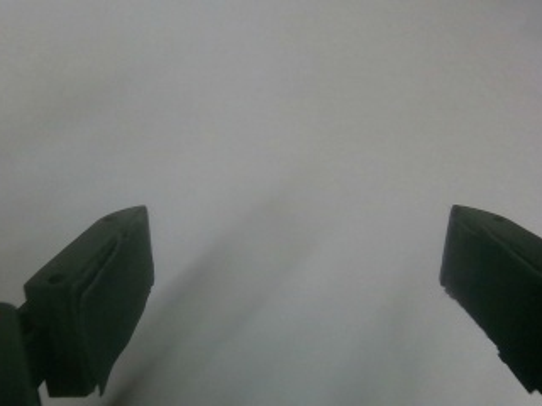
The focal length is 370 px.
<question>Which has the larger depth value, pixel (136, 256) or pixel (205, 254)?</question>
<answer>pixel (205, 254)</answer>
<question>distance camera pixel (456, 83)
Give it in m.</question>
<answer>0.227 m</answer>
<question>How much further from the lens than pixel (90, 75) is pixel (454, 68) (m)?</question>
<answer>0.069 m</answer>
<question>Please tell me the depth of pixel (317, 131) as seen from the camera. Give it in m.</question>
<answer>0.184 m</answer>
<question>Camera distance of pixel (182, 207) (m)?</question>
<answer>0.149 m</answer>
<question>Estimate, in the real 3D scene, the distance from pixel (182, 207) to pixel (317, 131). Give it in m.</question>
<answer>0.078 m</answer>
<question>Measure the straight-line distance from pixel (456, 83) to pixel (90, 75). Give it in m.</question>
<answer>0.206 m</answer>
